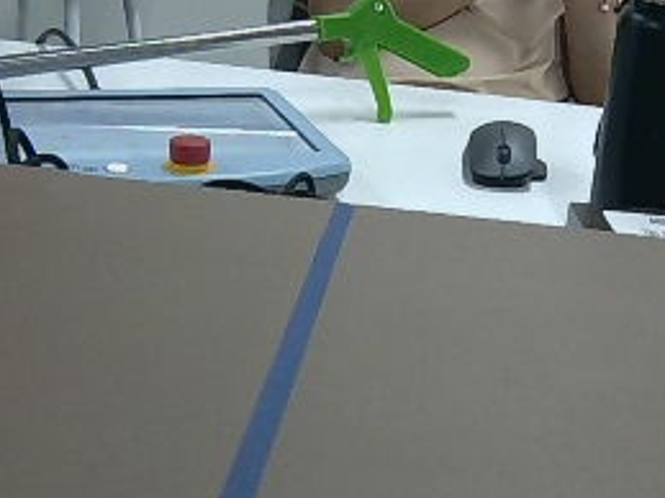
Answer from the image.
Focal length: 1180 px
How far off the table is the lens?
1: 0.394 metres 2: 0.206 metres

2: 0.206 metres

